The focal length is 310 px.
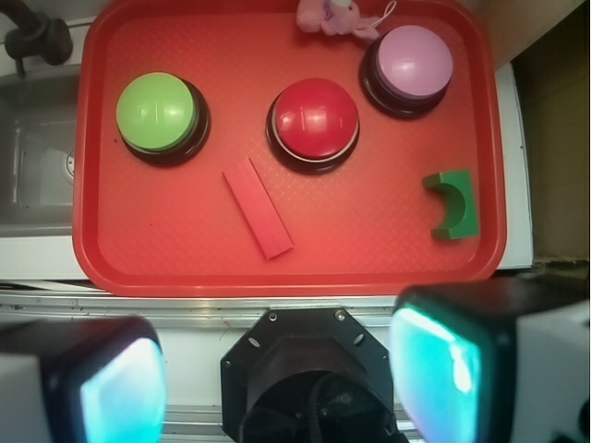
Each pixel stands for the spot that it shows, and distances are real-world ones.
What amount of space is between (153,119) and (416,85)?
23.2 centimetres

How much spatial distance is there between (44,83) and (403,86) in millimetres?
357

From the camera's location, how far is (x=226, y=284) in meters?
0.278

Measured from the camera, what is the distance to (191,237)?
0.286 meters

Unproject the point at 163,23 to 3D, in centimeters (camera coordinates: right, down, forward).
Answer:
(-11.9, -20.6, 29.6)

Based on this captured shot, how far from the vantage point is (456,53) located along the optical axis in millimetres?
299

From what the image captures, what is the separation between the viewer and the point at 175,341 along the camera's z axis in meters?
0.280

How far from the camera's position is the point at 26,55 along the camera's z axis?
279 millimetres

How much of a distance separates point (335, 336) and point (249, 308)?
0.266 feet

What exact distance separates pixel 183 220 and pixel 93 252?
0.090m

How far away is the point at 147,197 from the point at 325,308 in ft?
0.641

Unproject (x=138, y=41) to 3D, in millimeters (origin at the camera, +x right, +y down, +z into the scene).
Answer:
(-143, -186, 294)

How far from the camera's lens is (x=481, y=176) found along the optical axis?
29.2cm

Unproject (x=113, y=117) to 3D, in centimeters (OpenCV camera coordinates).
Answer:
(-16.4, -10.6, 29.0)

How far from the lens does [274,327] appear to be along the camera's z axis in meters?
0.265

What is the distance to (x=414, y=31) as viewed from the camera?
0.876ft

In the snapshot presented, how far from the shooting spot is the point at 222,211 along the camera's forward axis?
287mm

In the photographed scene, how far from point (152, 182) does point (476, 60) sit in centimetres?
34.8
